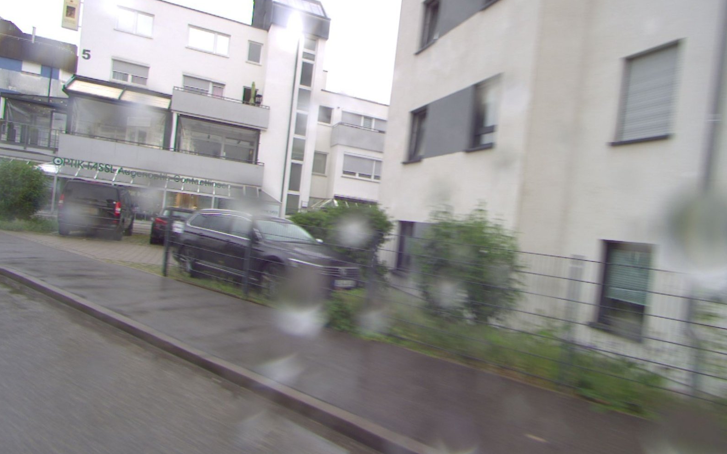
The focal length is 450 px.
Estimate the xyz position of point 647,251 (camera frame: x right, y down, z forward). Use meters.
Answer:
(4.23, 0.35, 6.51)

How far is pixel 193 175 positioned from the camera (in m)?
27.3

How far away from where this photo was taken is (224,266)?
7.84 m

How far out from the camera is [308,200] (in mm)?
29952

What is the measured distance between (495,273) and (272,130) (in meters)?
25.0

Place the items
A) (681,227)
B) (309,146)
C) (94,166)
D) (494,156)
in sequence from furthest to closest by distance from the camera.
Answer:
(309,146)
(94,166)
(494,156)
(681,227)

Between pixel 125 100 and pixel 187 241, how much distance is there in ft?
70.2

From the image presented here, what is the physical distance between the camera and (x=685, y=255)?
5825 millimetres

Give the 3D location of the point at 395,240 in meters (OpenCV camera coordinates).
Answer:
(0.88, 0.35, 12.27)

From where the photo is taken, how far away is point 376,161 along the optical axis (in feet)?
102

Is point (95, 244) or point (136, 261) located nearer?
point (136, 261)

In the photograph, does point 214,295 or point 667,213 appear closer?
point 667,213

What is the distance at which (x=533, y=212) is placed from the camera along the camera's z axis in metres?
7.67

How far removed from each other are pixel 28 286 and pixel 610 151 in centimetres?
948

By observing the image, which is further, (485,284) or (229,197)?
(229,197)

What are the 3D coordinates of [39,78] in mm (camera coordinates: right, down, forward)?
(-31402, -13861, 46574)

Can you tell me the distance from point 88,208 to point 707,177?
56.9ft

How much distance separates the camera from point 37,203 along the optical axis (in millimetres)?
17429

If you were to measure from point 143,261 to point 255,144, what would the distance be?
64.0 ft

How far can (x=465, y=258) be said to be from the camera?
19.6 feet

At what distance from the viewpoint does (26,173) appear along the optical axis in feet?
55.3

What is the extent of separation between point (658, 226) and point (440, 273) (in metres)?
3.21

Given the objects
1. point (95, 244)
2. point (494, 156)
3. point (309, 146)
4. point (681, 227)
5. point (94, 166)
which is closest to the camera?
point (681, 227)
